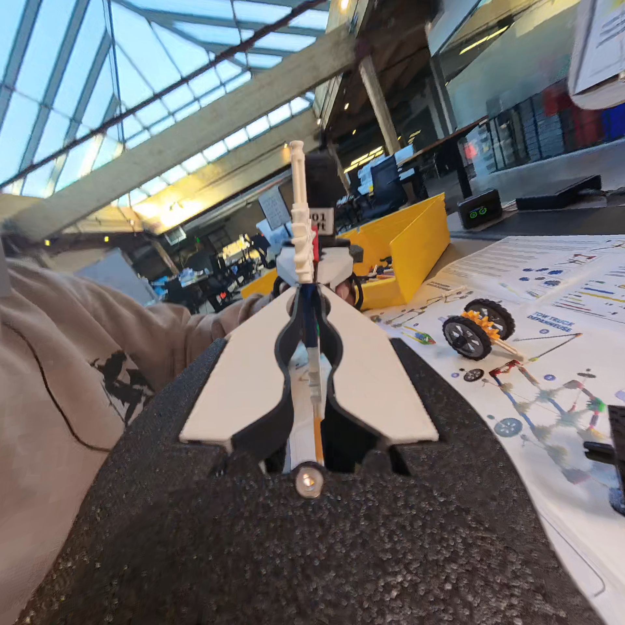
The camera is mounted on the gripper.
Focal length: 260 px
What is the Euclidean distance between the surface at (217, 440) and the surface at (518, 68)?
about 5.89 m
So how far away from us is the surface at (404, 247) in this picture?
about 0.39 m
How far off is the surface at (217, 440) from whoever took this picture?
about 0.06 m
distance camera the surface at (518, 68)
about 3.74 m
